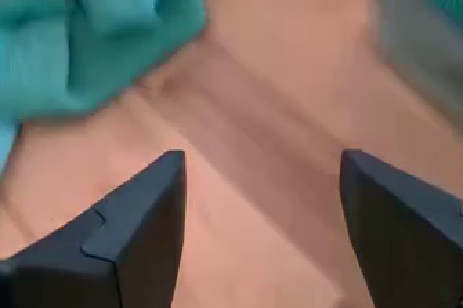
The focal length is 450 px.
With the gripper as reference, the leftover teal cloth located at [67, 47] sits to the left.
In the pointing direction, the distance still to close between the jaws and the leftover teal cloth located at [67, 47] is 0.16 m.
